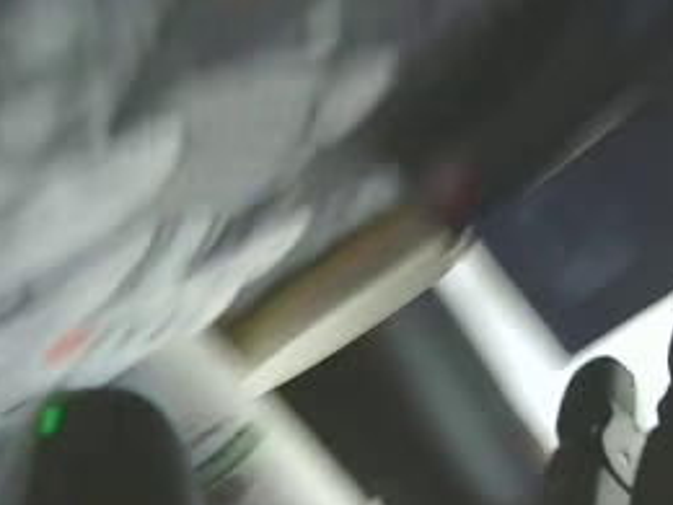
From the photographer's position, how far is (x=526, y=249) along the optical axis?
333 mm

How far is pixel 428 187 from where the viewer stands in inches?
13.70

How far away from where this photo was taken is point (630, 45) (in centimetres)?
25.8

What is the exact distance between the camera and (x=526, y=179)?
314 mm

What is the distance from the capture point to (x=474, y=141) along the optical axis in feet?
1.052

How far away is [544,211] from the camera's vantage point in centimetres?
32.2
